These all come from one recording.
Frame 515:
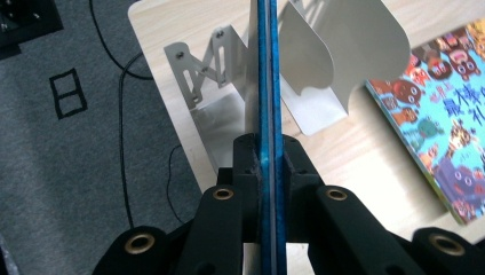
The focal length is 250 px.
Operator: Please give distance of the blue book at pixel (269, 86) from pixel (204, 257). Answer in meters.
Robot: 0.066 m or so.
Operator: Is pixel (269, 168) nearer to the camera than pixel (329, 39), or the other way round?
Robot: Pixel (269, 168) is in front.
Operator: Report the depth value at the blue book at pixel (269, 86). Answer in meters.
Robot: Around 0.096 m.
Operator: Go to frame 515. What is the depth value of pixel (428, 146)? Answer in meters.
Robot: I'd estimate 0.368 m.
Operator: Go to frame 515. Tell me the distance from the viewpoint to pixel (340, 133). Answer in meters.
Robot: About 0.405 m from the camera.
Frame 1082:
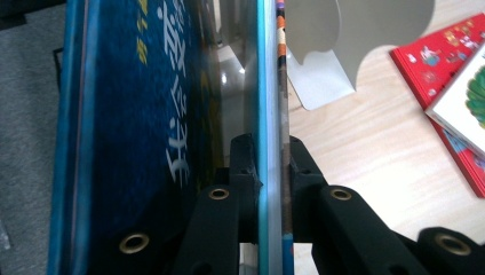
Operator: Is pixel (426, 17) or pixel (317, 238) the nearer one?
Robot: I'd say pixel (317, 238).
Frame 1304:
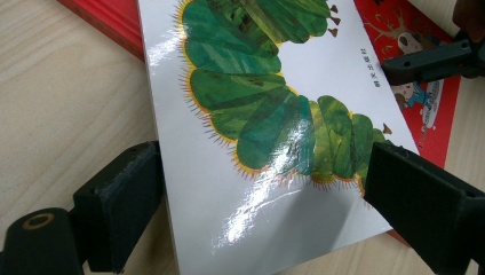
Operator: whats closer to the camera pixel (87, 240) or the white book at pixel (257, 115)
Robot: That would be pixel (87, 240).
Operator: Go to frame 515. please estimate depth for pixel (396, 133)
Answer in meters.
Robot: Close to 0.409 m.
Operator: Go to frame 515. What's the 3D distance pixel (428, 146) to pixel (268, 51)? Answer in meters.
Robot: Estimated: 0.380 m.
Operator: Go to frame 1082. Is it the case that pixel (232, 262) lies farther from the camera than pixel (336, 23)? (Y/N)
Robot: N.
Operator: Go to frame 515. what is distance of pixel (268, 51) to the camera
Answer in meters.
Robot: Estimated at 0.101 m.
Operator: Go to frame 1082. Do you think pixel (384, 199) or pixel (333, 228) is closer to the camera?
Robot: Closer: pixel (333, 228)
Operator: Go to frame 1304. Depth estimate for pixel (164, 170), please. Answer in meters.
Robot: Depth: 0.084 m.
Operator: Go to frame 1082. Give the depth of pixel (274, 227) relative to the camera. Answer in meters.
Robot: Approximately 0.075 m.
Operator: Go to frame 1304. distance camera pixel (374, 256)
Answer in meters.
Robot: 0.135 m.
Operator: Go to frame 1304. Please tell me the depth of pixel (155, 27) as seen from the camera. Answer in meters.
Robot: I'd say 0.099 m.
